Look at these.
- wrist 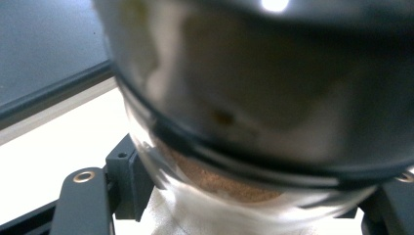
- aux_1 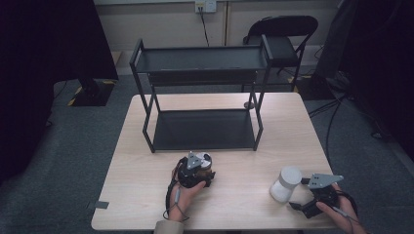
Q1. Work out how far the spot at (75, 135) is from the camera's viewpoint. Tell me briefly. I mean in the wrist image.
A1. Roughly 13 centimetres from the viewpoint.

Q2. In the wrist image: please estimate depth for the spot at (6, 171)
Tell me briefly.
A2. Close to 12 centimetres.

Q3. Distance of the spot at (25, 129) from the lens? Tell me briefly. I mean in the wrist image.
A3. The spot at (25, 129) sits about 13 centimetres away.

